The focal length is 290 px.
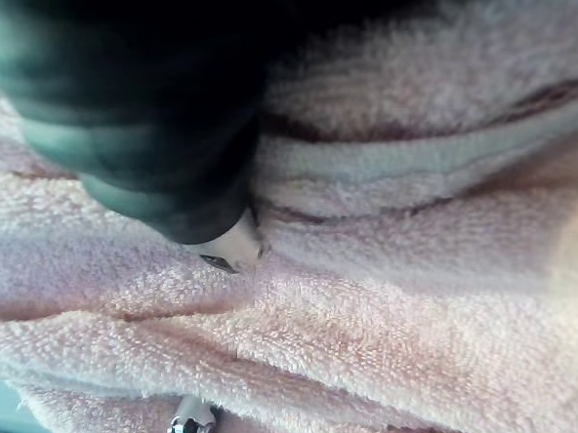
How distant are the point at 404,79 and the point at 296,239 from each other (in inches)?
1.84

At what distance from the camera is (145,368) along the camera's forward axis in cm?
8.5

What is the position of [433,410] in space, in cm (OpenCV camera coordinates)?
(4.2, 5.7, 8.5)

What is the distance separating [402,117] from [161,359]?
9.6 cm

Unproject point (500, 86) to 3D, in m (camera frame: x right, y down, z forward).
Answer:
(0.049, -0.030, 0.072)

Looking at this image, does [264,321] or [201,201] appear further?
[264,321]

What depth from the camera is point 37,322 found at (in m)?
0.086

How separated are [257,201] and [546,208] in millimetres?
84

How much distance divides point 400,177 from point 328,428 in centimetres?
8.0

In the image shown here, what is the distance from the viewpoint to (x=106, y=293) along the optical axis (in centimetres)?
8.8

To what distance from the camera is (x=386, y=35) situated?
6.6cm

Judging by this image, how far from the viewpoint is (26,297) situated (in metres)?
0.086

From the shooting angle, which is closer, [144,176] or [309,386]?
[144,176]

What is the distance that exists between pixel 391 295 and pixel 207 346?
0.193 feet

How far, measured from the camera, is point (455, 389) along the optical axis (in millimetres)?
86

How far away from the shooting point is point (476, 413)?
3.36 inches

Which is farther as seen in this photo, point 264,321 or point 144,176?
point 264,321

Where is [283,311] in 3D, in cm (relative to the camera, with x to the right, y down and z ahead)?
(-0.2, 3.0, 9.1)

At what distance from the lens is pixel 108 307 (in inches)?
3.50

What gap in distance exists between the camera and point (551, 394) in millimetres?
88

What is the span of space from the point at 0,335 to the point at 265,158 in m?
0.097
